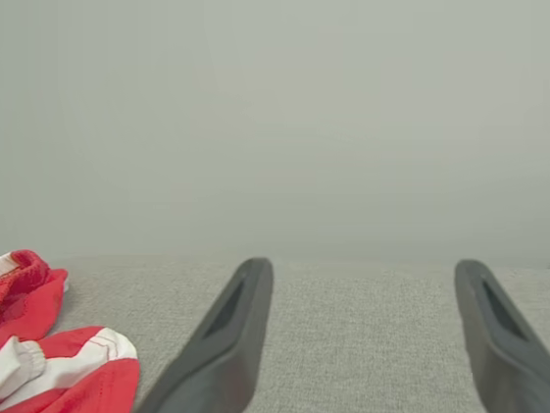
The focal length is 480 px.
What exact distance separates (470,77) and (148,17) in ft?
1.370

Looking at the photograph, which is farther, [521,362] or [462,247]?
[462,247]

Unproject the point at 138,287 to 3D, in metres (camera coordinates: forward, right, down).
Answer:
(0.410, -0.106, 0.066)

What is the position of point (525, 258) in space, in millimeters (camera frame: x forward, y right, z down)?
(656, 370, 76)

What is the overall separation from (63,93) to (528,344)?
2.531 feet

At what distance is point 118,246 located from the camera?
830 millimetres

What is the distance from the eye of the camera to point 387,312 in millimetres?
333

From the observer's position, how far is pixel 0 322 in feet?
1.135

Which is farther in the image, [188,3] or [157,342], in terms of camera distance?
[188,3]

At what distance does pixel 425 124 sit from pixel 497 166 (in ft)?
0.379

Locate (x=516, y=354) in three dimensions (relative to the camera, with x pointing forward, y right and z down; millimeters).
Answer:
(70, 39, 24)

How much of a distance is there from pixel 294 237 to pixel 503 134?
0.338 meters

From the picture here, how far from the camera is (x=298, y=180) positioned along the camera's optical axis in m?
0.706

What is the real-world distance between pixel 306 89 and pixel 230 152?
0.470 feet

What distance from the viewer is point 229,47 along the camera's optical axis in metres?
0.660

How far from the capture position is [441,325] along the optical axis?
12.27 inches

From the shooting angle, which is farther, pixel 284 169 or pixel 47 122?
pixel 47 122

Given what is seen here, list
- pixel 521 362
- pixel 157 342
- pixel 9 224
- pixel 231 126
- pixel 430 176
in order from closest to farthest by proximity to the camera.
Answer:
pixel 521 362
pixel 157 342
pixel 430 176
pixel 231 126
pixel 9 224

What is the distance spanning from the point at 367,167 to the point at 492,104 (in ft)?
0.615

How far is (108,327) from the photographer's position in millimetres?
352

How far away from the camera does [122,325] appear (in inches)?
13.88

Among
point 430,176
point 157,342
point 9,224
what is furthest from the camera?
point 9,224

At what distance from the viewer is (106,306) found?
38.5cm
